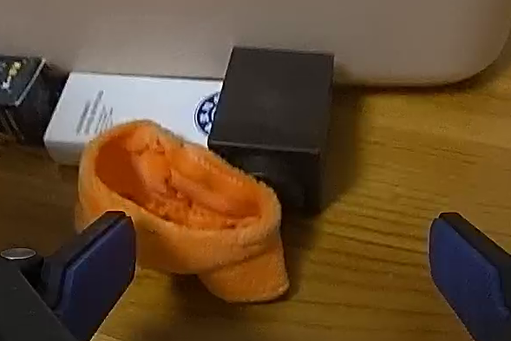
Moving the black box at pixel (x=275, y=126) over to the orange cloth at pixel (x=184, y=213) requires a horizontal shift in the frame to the left.
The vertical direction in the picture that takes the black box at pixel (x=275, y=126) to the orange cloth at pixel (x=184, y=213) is down.
